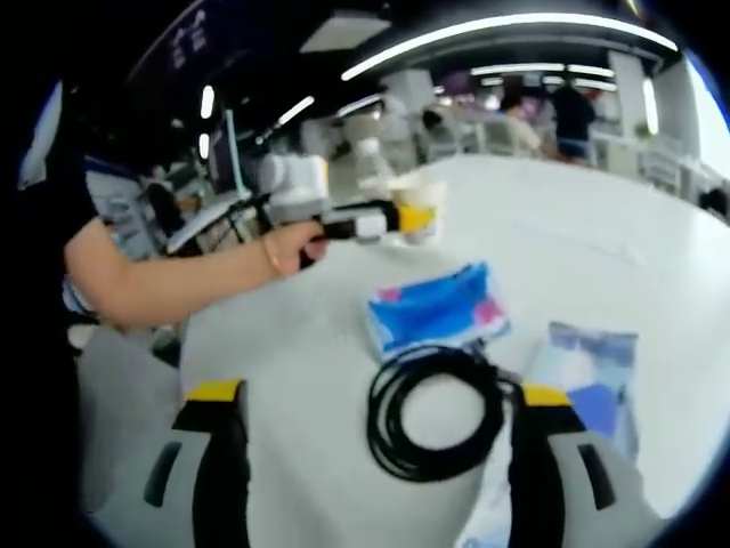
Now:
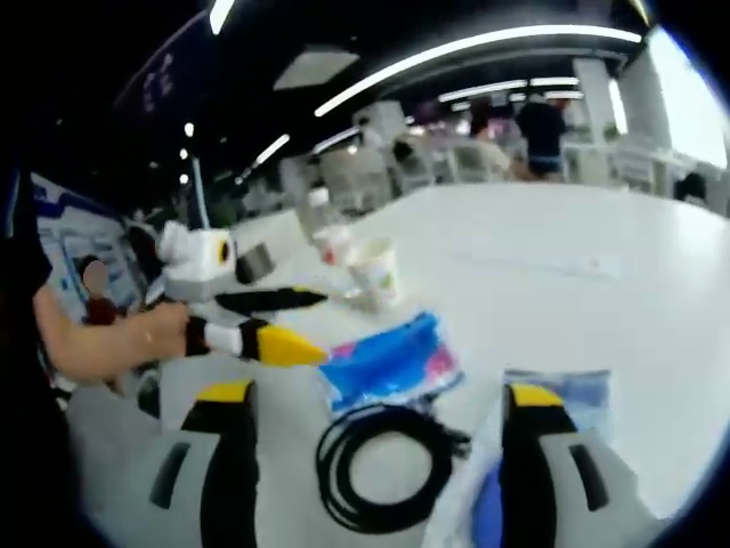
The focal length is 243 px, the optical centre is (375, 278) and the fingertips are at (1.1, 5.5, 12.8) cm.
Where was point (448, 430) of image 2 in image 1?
[503, 372]
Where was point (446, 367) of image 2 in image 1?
[495, 315]
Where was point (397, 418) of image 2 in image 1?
[450, 361]
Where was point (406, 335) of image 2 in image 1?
[454, 283]
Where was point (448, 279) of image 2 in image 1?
[489, 238]
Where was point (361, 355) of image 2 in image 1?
[409, 299]
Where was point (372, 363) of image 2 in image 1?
[422, 308]
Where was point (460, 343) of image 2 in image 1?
[506, 295]
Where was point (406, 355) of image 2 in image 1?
[455, 302]
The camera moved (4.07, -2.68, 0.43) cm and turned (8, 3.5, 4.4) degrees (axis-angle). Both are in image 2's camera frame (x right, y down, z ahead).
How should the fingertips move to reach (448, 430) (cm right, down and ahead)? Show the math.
Same point in image 1: (503, 372)
Lens distortion: too large to triangulate
Estimated depth: about 14.8 cm
Right of the camera: about 5.4 cm
Down from the camera: about 11.3 cm
Offset = (right, down, depth) - fingertips = (5.4, 11.3, 14.8) - (1.1, 5.5, 12.8) = (4.3, 5.8, 2.0) cm
Between the fingers? no
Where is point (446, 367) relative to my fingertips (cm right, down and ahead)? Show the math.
Same point in image 1: (495, 315)
Lens distortion: too large to triangulate
Estimated depth: about 21.5 cm
Right of the camera: about 6.8 cm
Down from the camera: about 8.5 cm
Offset = (right, down, depth) - fingertips = (6.8, 8.5, 21.5) - (1.1, 5.5, 12.8) = (5.7, 3.0, 8.7) cm
Between the fingers? no
